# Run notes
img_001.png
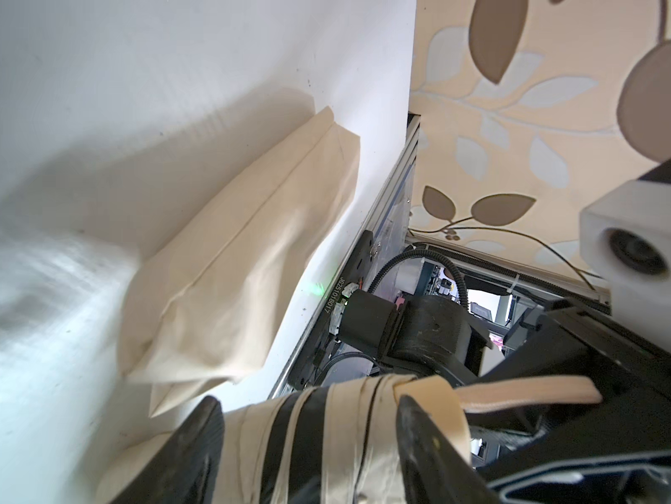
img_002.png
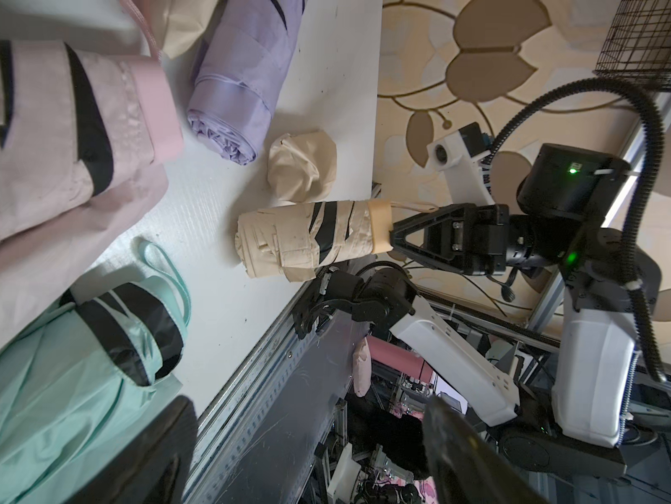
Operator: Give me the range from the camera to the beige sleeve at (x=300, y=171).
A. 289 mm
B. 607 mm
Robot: A
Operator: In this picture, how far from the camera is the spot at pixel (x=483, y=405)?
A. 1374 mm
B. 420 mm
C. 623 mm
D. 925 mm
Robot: B
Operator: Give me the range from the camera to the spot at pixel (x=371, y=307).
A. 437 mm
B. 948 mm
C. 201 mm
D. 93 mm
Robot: A
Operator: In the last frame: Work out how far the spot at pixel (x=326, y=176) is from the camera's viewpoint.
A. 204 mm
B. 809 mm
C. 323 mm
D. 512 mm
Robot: C
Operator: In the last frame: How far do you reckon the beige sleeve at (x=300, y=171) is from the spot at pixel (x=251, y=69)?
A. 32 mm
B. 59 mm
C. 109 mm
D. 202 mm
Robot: C
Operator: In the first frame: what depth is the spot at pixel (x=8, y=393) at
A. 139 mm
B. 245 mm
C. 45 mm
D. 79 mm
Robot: D
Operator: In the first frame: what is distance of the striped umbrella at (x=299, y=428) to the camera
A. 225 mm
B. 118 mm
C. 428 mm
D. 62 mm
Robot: B
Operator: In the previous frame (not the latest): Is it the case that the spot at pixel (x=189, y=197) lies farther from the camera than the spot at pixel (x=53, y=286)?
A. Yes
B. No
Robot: A
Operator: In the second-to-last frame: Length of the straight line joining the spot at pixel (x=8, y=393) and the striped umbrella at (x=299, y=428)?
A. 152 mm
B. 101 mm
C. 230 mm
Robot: B
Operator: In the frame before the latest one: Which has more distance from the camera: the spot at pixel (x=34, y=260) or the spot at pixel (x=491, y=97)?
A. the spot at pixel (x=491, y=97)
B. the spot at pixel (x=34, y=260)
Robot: A
